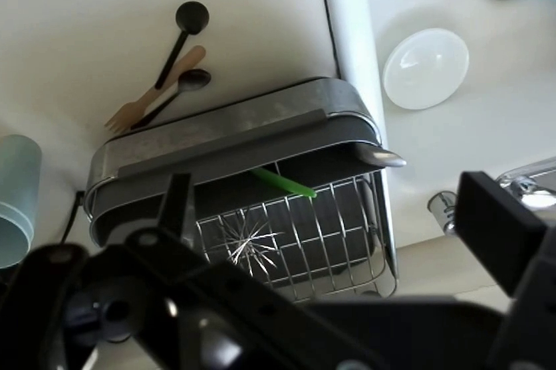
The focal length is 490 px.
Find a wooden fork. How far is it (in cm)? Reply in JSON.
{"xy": [157, 90], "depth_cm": 57.0}
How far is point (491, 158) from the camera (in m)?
0.75
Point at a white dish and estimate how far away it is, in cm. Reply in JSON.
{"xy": [427, 67], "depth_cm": 77.4}
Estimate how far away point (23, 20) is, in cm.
50.2
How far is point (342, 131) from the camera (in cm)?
45.9
